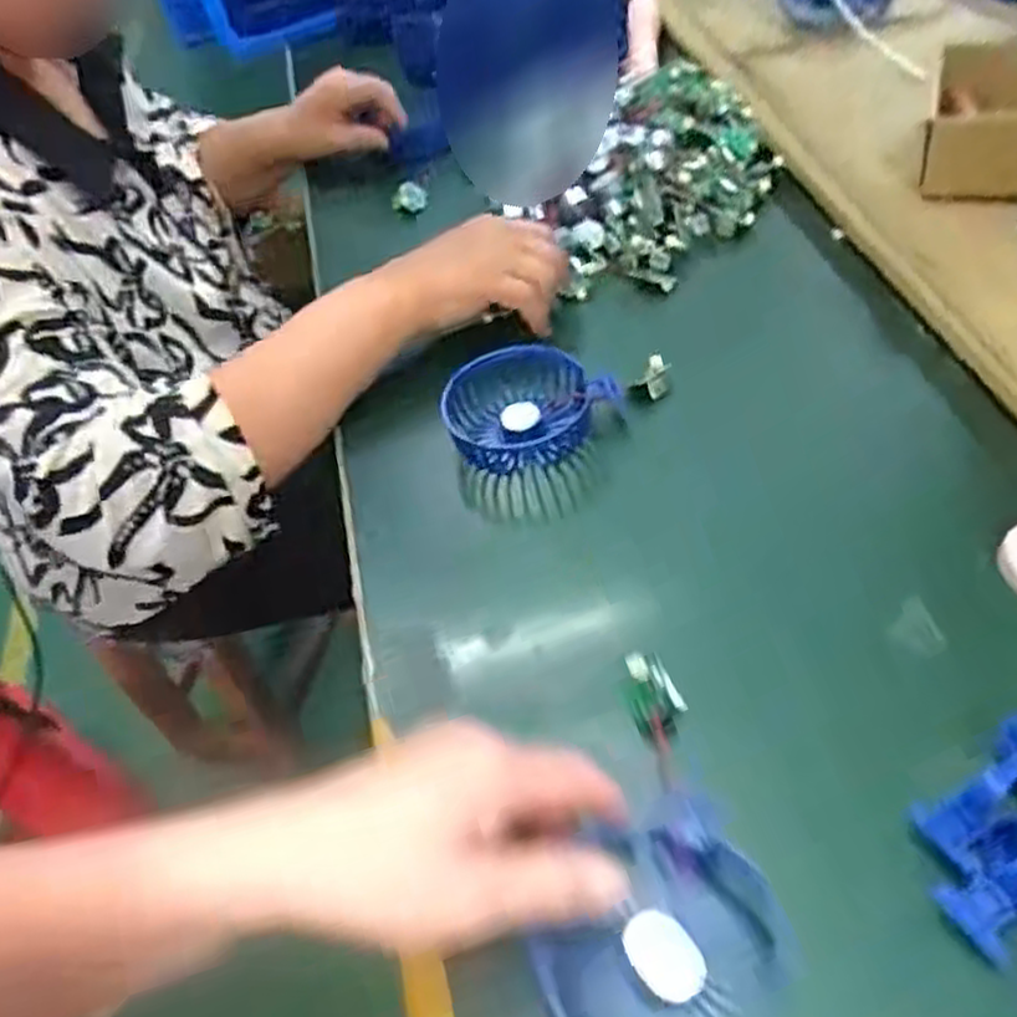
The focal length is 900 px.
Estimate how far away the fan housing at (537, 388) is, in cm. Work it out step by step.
Endpoints: (440, 401), (622, 401)
True size: about 11.2 cm
Apparent size = 622 - 440 = 182 px
Depth = focal length * true size / apparent size = 900 * 11.2 / 182 = 55.4 cm
